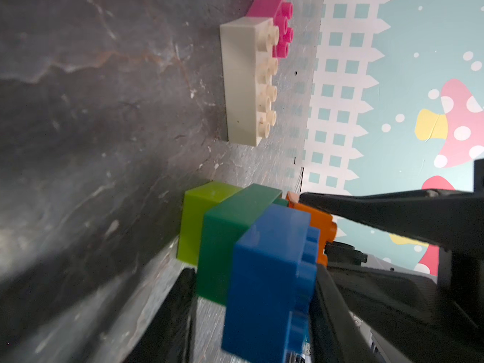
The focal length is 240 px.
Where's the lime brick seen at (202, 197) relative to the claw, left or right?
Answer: left
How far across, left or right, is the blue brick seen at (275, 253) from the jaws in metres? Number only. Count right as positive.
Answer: 0.009
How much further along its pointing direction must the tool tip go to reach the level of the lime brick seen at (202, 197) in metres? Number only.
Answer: 0.028
